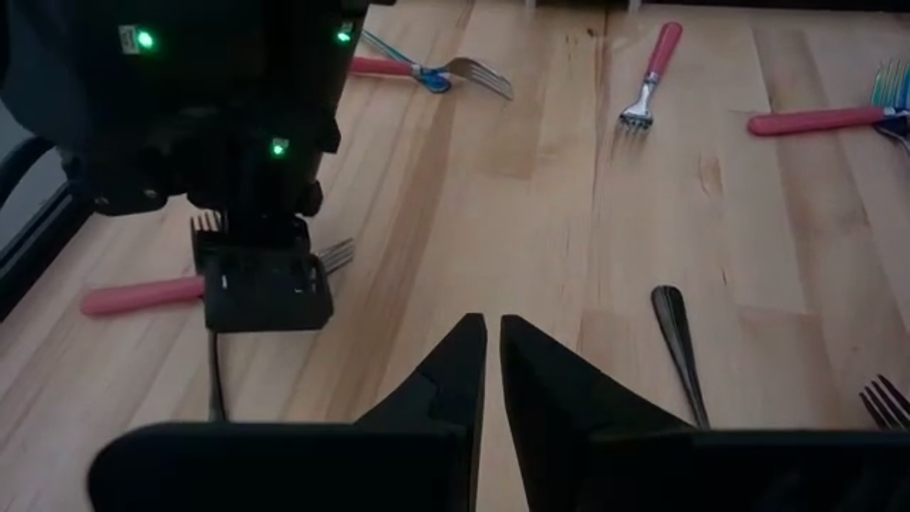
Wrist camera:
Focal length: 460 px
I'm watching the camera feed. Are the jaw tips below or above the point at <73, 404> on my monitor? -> above
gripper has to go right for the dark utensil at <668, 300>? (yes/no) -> yes
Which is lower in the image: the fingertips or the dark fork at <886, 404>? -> the dark fork at <886, 404>
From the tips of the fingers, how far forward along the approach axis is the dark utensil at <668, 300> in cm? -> about 16.6 cm
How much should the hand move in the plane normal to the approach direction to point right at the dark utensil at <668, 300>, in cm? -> right 12.1 cm, down 6.7 cm
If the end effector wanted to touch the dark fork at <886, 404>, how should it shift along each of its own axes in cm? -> right 21.4 cm, down 9.8 cm, forward 10.4 cm
